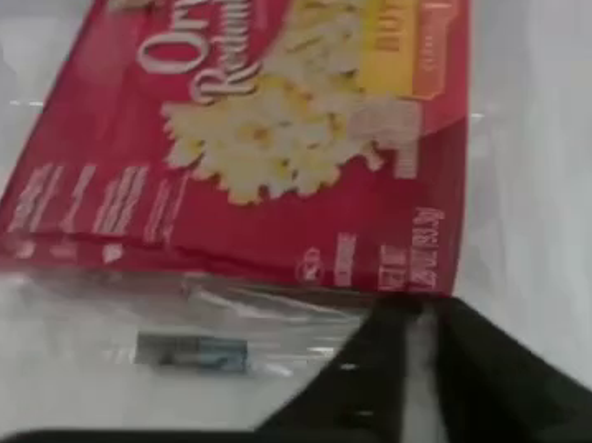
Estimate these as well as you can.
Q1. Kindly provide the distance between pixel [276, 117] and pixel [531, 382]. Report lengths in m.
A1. They're about 0.074 metres apart.

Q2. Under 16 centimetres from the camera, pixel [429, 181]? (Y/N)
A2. Y

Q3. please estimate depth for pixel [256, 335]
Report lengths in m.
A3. Its depth is about 0.105 metres.

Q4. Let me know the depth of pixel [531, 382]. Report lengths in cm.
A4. Looks like 6.6 centimetres.

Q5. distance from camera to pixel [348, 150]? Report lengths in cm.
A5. Estimated at 10.9 centimetres.

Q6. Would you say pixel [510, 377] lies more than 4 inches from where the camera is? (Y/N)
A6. N

